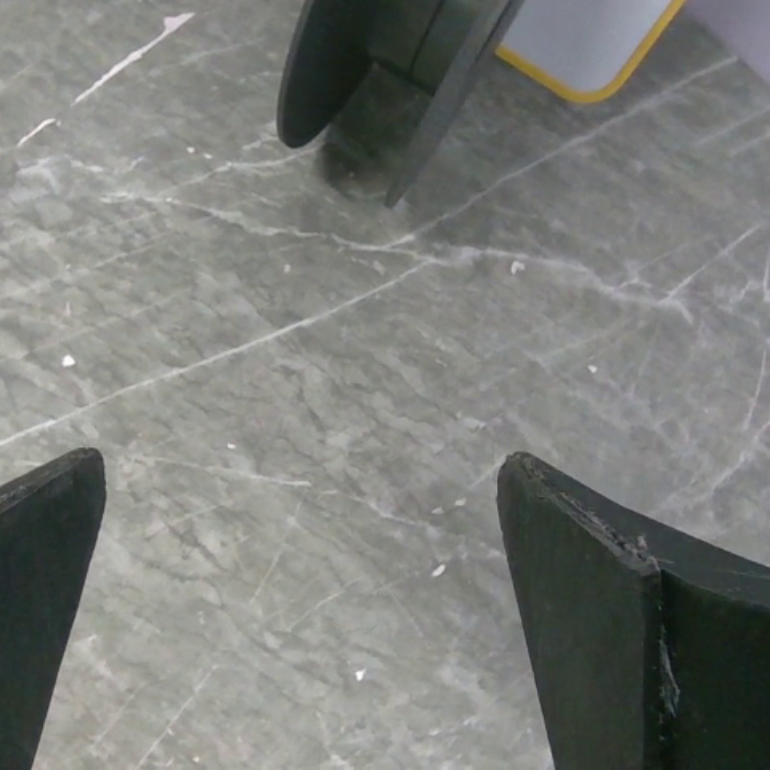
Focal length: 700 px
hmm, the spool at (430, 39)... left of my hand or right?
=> right
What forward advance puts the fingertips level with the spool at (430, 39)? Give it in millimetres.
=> approximately 250 millimetres
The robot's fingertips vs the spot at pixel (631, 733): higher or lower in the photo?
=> higher
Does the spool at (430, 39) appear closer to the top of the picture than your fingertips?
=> yes
